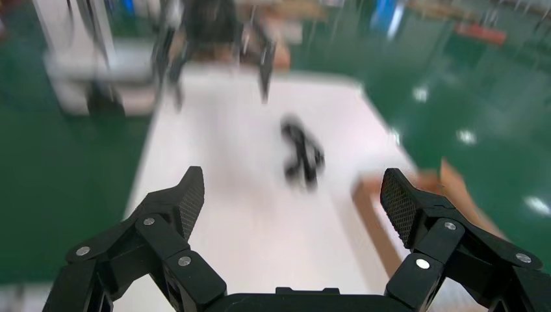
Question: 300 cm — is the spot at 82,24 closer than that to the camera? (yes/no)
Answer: Yes

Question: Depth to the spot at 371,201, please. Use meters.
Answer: About 0.493 m

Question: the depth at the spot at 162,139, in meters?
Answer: About 0.645 m

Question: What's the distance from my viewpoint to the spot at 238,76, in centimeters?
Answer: About 84.2 cm

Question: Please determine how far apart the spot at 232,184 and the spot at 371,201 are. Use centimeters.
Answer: About 25.8 cm

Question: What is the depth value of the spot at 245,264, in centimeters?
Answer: About 44.5 cm

